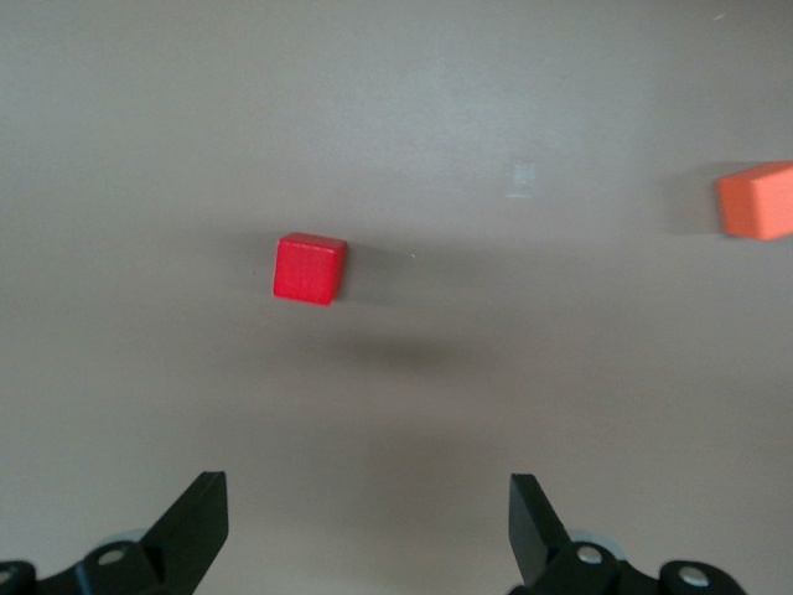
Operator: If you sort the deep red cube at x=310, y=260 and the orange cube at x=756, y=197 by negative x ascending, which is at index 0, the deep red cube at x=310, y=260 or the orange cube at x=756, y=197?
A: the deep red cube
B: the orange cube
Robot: B
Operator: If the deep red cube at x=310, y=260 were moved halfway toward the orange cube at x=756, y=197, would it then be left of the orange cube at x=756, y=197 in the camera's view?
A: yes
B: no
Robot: A
